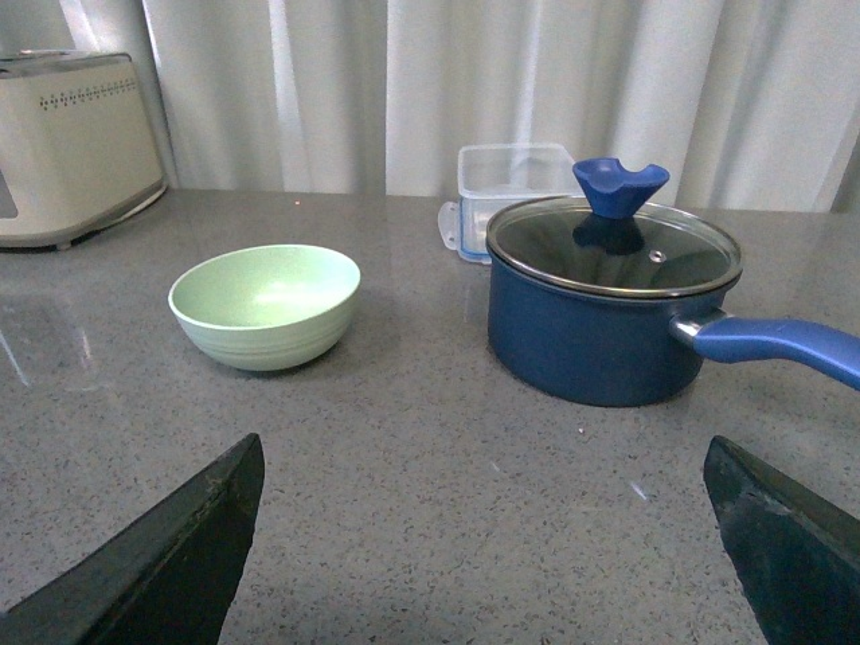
**Operator check: the dark blue pot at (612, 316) left or right of TCP? Tell me briefly.**
Looks like right.

**Is the green bowl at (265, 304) found on the right side of the jaws from the camera's view?**
nope

**How far must I push the gripper forward so the fingertips line up with the dark blue pot? Round it. Tell me briefly.**
20 cm in the pointing direction.

**Measured only along the gripper's pointing direction, how far away from the fingertips is the green bowl? Round it. Tell me briefly.**
Around 32 cm to go.

